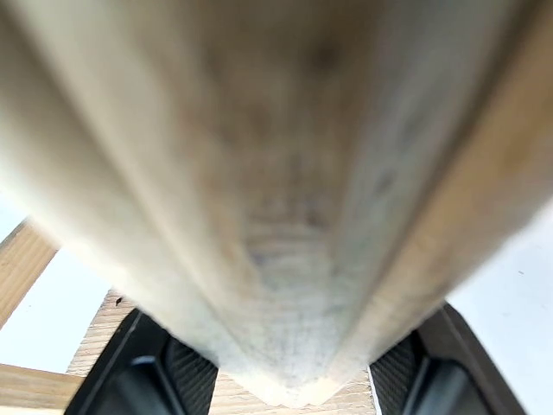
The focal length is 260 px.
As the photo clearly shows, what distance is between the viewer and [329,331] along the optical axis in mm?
59

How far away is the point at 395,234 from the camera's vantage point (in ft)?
0.15

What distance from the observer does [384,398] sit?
0.07 meters

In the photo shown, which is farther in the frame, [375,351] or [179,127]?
[375,351]

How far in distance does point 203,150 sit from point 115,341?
0.05 m

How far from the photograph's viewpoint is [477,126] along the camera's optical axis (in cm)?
3.6

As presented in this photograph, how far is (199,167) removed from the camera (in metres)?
0.04

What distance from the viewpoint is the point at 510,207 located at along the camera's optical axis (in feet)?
0.14

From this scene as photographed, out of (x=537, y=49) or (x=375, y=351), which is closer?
(x=537, y=49)

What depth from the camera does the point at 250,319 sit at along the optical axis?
5.6 cm

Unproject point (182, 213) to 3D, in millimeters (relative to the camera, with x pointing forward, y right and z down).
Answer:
(42, -16, -2)

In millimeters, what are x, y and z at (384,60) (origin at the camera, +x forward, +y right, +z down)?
(32, 12, -20)

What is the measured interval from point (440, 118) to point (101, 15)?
44 millimetres

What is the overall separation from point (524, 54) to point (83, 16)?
5.4cm

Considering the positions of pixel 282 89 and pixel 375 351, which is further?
pixel 375 351

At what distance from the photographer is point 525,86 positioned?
0.03m

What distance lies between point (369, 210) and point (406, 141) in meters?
0.01

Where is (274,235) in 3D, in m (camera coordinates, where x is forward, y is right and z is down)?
(0.043, -0.002, 0.002)

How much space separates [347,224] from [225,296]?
0.091 ft

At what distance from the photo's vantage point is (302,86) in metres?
0.03
